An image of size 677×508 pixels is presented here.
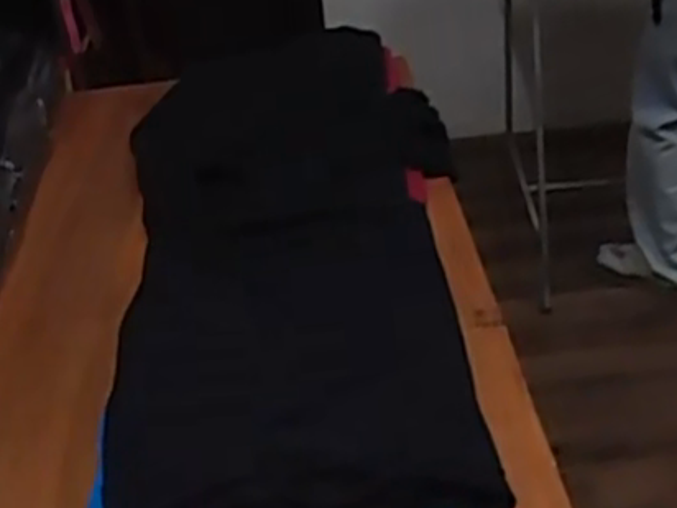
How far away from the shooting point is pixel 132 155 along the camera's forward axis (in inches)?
64.36

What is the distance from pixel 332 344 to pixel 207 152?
0.606 metres

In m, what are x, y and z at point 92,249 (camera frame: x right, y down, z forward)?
(-0.336, -0.008, 1.432)

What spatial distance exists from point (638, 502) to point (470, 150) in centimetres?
120.8

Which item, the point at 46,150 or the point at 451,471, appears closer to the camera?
the point at 451,471

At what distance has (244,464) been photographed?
0.876 metres

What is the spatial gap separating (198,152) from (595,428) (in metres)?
1.078

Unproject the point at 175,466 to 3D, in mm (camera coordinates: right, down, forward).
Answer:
(-137, 177, 886)

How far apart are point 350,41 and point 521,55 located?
112.7 cm

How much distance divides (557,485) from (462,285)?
0.973 feet

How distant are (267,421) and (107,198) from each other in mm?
671

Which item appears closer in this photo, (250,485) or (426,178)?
(250,485)

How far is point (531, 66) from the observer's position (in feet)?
9.033

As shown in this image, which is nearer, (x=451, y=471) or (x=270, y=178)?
(x=451, y=471)

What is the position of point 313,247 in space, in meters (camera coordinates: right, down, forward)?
(-0.028, -0.008, 1.171)

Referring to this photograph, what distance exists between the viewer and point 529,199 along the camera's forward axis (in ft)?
9.091

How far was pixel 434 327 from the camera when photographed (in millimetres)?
1101

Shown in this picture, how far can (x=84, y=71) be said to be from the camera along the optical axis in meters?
1.770

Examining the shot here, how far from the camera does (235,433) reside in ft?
3.099

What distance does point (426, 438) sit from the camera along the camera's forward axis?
93.9 centimetres

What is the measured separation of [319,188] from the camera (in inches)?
60.35
